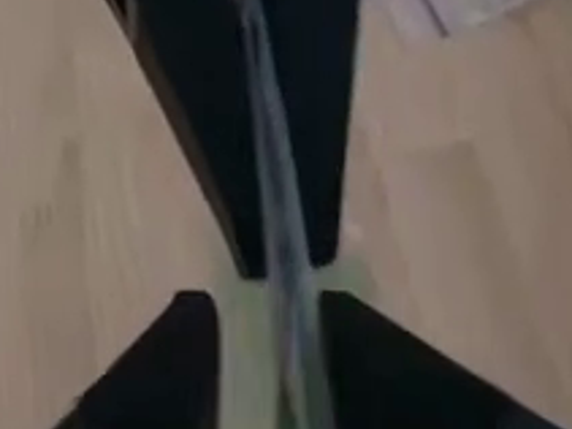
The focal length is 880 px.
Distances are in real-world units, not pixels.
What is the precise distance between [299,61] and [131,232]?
0.932ft

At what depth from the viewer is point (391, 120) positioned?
0.394m

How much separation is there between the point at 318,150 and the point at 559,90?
31.8cm

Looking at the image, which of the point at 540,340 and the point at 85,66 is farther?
the point at 85,66

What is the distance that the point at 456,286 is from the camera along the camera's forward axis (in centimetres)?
35.6

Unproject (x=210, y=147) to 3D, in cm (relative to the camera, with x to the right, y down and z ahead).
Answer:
(-0.9, -0.8, 10.4)

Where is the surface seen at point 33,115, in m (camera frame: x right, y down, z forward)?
(-0.121, -0.047, 0.409)

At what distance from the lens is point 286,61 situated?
3.97 inches

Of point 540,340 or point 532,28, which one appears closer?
point 540,340

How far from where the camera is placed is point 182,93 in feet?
0.331

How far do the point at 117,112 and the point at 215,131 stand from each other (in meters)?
0.314

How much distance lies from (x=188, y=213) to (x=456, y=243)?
4.42 inches

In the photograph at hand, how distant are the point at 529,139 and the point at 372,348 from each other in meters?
0.312

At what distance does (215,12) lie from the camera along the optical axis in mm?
100

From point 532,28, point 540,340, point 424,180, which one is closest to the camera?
point 540,340

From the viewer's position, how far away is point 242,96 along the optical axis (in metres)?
0.103

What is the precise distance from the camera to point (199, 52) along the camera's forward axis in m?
0.100

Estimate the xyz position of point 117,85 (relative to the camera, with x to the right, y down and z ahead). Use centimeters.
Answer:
(-8.1, -6.2, 41.3)

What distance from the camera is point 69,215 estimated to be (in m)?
0.382

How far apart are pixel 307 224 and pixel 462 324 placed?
255 millimetres

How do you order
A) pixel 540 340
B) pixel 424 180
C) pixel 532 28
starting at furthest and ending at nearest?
pixel 532 28, pixel 424 180, pixel 540 340

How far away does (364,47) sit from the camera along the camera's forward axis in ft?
1.357
